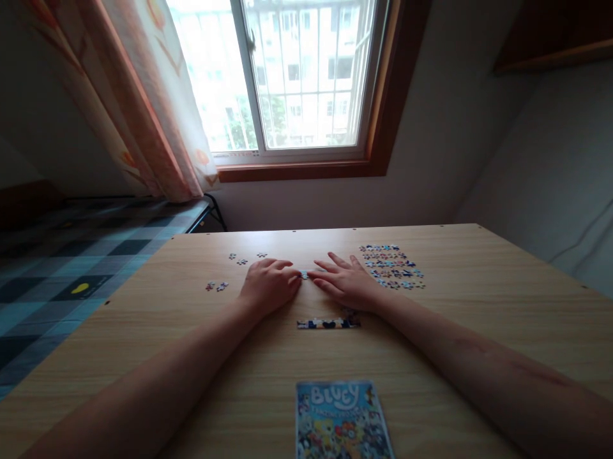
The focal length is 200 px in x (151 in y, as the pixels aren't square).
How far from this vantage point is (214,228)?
47.18 inches

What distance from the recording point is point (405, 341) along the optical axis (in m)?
0.297

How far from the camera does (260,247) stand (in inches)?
20.80

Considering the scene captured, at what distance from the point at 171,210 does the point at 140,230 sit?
0.703 ft

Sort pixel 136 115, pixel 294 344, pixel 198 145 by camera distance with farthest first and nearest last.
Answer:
pixel 198 145 > pixel 136 115 > pixel 294 344

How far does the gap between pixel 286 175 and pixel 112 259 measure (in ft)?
2.944

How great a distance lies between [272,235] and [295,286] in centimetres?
24.5

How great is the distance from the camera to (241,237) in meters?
0.574

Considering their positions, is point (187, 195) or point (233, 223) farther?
point (233, 223)

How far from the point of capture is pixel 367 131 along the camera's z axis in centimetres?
109.3

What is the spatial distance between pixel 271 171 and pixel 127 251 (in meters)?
0.810

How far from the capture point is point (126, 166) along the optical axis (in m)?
0.943

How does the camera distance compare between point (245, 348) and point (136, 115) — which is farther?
point (136, 115)

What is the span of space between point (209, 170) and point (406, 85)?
3.367ft

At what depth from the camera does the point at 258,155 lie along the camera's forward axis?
113.4 centimetres

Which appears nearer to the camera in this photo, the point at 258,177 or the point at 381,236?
the point at 381,236

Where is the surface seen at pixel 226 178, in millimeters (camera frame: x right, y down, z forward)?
(-446, -374, 1114)

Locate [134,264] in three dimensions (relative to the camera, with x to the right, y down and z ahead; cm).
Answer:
(-56.2, 15.0, 63.8)

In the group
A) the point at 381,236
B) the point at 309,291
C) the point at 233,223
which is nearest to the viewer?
the point at 309,291

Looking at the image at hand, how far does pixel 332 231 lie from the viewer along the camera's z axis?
597mm

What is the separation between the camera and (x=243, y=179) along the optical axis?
112.1cm

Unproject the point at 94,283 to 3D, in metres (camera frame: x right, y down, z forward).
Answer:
(-0.616, 0.207, 0.562)

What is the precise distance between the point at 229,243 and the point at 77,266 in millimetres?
532
